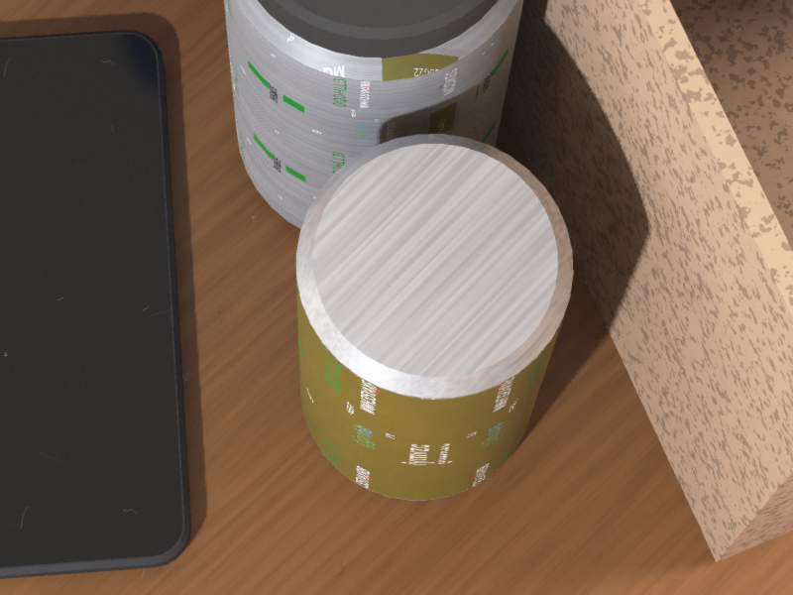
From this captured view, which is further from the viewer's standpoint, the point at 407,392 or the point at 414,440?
the point at 414,440

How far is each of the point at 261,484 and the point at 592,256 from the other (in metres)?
0.113

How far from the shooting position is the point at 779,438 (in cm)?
56.8

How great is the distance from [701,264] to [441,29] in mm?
83

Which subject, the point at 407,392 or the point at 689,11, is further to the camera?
the point at 689,11

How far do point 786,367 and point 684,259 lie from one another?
0.056 meters

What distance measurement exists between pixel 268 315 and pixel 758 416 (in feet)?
0.563

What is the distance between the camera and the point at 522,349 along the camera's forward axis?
0.569 metres

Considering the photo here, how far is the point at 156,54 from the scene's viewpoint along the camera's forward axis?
0.709 meters

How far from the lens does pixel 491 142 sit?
67.4 cm

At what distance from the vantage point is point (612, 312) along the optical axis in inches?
26.92

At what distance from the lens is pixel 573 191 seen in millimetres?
673

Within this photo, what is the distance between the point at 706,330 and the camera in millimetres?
594

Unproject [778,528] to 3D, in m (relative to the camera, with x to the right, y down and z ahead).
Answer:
(0.104, 0.063, 0.663)

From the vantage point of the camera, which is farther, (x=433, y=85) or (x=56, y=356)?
(x=56, y=356)

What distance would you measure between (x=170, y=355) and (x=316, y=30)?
151mm

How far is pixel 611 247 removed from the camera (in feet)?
2.150

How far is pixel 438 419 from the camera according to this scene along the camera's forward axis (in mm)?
588

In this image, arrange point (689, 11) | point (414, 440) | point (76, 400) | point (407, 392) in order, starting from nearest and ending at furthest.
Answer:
point (407, 392), point (414, 440), point (76, 400), point (689, 11)

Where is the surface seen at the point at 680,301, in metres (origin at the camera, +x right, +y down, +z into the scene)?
(0.071, 0.001, 0.607)

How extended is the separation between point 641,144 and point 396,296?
0.071 metres

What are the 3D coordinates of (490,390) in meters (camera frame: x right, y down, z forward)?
(0.022, 0.022, 0.571)

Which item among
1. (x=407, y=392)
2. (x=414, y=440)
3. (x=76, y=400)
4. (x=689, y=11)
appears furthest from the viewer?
(x=689, y=11)
